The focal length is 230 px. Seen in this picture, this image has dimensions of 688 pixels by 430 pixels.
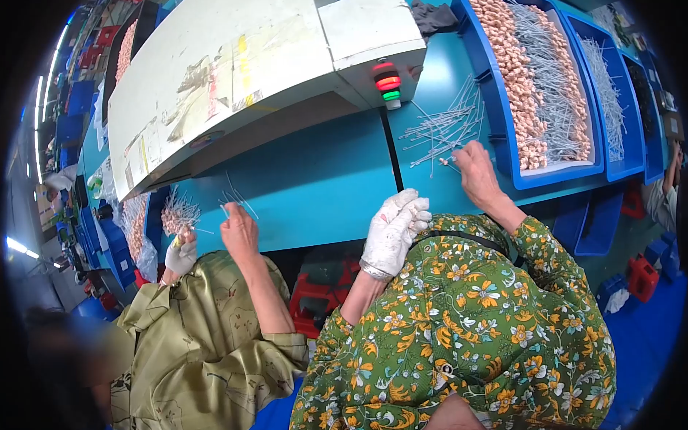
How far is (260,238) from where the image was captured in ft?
1.901

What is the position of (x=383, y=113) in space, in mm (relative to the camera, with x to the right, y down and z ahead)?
(80, -209, 423)

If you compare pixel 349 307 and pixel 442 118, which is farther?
pixel 442 118

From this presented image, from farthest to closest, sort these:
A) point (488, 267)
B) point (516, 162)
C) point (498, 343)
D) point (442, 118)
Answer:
point (442, 118) > point (516, 162) > point (488, 267) > point (498, 343)

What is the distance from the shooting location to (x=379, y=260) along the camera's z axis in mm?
300

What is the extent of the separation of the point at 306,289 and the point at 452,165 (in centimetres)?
117.0

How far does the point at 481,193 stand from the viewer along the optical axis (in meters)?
0.325

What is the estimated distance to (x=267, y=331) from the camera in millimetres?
364

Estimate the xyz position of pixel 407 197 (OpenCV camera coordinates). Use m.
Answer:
(0.096, -0.027, 0.334)

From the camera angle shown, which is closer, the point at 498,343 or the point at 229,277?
the point at 498,343

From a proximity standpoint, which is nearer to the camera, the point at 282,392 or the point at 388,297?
the point at 388,297

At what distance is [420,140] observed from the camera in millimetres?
426

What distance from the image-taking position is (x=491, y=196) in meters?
0.316

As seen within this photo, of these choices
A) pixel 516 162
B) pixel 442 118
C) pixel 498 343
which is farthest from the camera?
pixel 442 118

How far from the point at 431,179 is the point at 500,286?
30.1 cm

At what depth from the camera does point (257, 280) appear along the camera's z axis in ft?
1.285

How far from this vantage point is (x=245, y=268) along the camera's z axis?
397 millimetres

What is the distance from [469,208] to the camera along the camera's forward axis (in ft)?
1.445

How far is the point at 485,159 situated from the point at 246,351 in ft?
1.789

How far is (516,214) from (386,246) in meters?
0.236

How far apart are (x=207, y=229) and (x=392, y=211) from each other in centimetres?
59.8

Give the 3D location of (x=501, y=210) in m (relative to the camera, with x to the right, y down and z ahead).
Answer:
(0.264, -0.009, 0.310)

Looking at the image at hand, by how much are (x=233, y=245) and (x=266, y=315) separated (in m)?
0.152
